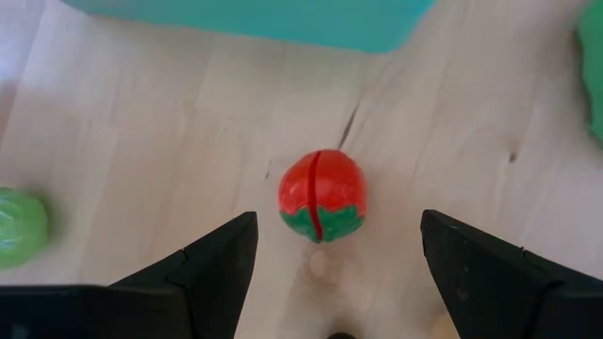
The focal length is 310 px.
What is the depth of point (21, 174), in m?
0.21
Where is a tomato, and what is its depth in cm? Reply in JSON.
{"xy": [321, 195], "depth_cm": 12.6}
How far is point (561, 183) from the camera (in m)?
0.15
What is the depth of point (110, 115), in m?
0.20
